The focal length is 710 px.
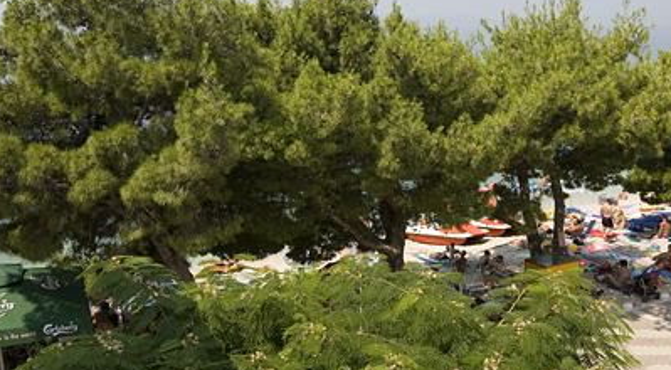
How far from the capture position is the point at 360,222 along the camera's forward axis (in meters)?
17.5

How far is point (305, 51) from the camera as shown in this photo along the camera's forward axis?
1625cm

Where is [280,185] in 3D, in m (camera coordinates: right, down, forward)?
(-1.16, 0.02, 14.97)

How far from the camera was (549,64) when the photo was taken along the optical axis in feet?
59.5

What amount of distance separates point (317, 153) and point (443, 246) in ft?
50.2

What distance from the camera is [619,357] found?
6.93 meters

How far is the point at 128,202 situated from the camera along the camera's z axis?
12.3 metres

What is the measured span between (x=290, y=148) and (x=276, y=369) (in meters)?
7.61

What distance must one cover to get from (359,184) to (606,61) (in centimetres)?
844

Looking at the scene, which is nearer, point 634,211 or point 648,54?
point 648,54

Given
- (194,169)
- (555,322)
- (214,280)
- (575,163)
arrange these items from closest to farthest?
1. (555,322)
2. (214,280)
3. (194,169)
4. (575,163)

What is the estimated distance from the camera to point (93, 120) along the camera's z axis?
13523 millimetres

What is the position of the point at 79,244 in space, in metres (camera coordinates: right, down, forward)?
(-5.29, 1.24, 14.83)

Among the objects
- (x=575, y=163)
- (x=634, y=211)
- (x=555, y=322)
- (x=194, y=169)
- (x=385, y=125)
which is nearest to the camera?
(x=555, y=322)

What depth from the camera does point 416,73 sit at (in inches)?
619

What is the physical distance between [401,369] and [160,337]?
2.86 metres

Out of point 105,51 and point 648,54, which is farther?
point 648,54

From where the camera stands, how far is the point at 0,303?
12560mm

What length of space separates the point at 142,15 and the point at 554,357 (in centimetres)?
976

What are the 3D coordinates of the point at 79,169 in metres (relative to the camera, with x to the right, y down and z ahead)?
(-4.36, -0.27, 12.23)

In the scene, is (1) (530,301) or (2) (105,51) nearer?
(1) (530,301)

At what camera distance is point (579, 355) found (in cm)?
707

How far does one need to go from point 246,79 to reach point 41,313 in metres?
5.72
